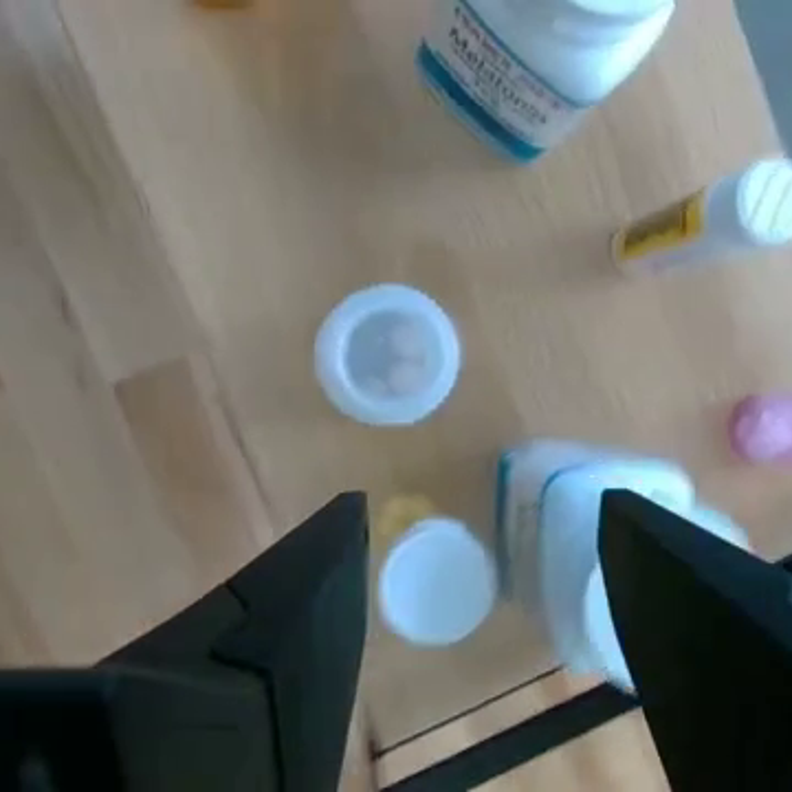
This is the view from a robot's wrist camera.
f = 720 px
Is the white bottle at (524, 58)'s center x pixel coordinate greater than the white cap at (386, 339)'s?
yes
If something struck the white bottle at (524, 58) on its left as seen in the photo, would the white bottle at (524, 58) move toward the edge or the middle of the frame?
the edge
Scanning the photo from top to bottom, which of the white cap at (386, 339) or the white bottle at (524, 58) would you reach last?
the white cap
